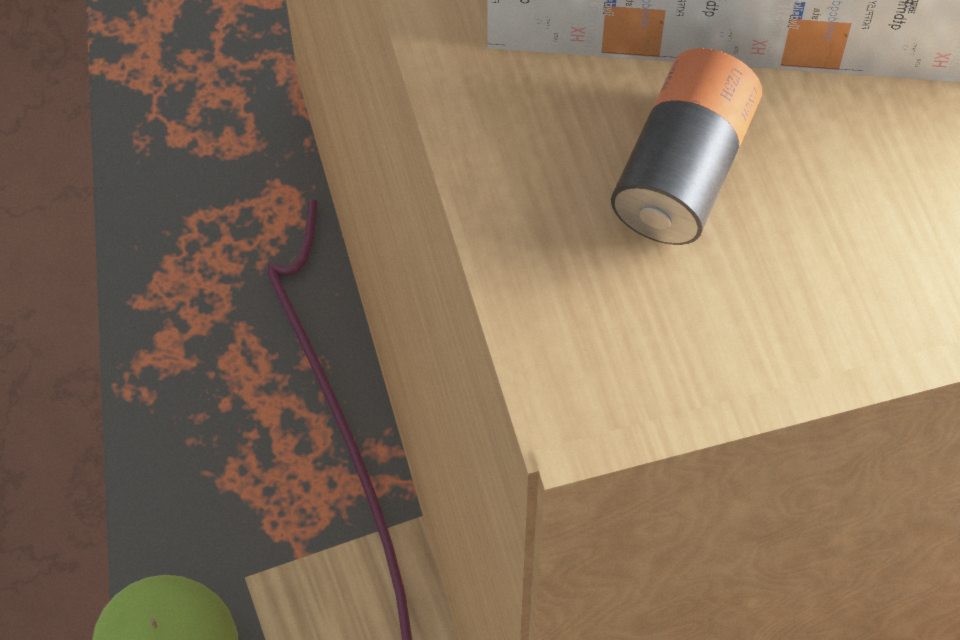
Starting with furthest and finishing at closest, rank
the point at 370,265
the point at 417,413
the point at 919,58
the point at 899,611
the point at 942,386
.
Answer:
the point at 370,265 → the point at 417,413 → the point at 899,611 → the point at 919,58 → the point at 942,386

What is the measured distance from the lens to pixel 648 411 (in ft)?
2.099

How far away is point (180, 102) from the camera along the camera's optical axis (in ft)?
4.169

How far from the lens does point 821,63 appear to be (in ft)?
2.288

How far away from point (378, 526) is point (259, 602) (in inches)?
3.17

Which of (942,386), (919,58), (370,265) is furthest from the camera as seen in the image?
(370,265)

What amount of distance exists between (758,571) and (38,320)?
149.4cm

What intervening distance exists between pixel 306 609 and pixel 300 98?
1.153ft

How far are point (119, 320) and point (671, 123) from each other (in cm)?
61.5

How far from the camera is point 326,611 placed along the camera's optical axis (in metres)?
1.106

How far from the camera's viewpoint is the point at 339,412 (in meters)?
1.158

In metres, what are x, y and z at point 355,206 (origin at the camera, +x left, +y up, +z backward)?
(0.068, 0.062, -1.064)

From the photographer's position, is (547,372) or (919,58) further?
(919,58)

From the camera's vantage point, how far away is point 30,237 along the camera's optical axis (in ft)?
7.147

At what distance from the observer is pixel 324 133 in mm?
1161

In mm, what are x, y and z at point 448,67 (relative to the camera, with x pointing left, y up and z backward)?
(11, 91, -705)

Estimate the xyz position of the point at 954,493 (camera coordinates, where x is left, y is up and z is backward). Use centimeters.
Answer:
(-18.2, -6.6, -74.4)

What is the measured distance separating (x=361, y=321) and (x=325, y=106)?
15.4cm

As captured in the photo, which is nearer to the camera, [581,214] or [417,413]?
[581,214]

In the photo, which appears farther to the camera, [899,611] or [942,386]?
[899,611]

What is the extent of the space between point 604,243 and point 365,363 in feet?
1.725

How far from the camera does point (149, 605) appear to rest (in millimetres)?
1033

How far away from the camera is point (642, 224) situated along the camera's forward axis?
0.664 meters
